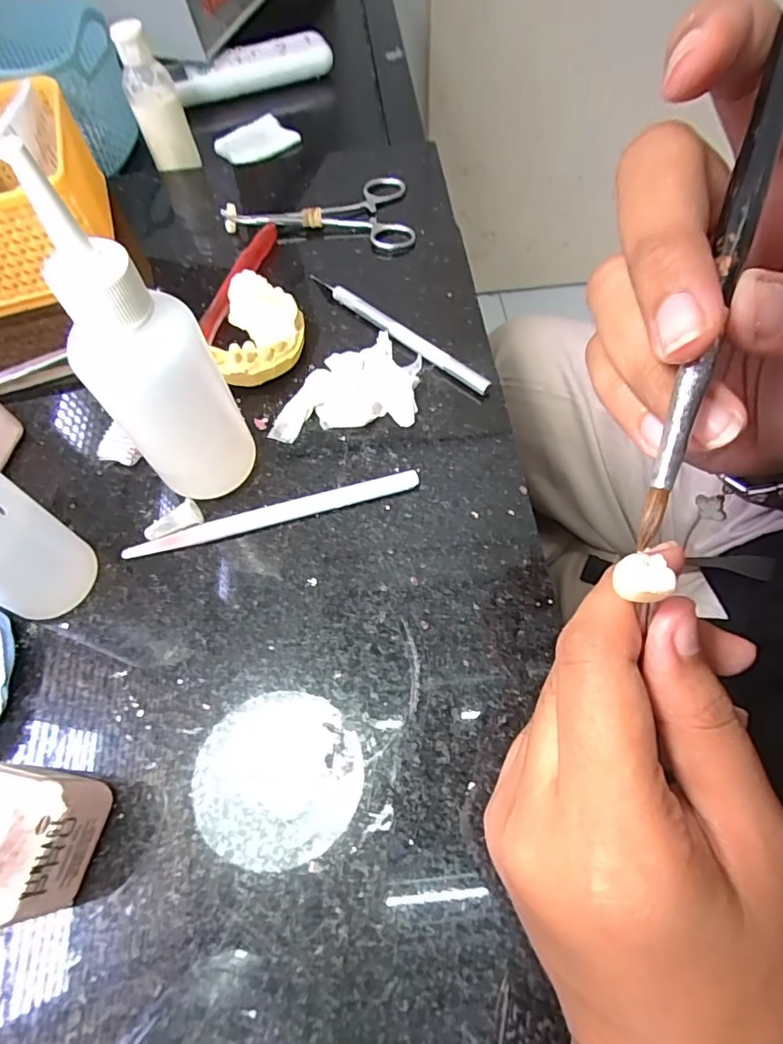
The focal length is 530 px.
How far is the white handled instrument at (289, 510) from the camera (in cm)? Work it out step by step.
Opposite edges: (121, 555), (419, 478)
Physical span parallel to the image plane ~ 14.4 cm
Span in the image = sqrt((419 - 121)**2 + (555 - 478)**2) = 308 px
Depth = focal length * physical span / span in the image = 530 * 14.4 / 308 = 24.8 cm
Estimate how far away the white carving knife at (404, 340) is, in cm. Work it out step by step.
Opposite edges: (313, 276), (489, 391)
Physical span parallel to the image plane ~ 11.8 cm
Span in the image = sqrt((489 - 313)**2 + (391 - 276)**2) = 210 px
Depth = focal length * physical span / span in the image = 530 * 11.8 / 210 = 29.8 cm
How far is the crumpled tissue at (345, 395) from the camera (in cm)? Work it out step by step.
Opposite edges: (268, 433), (417, 412)
Physical span parallel to the image plane ~ 7.9 cm
Span in the image = sqrt((417 - 268)**2 + (433 - 412)**2) = 150 px
Depth = focal length * physical span / span in the image = 530 * 7.9 / 150 = 27.9 cm
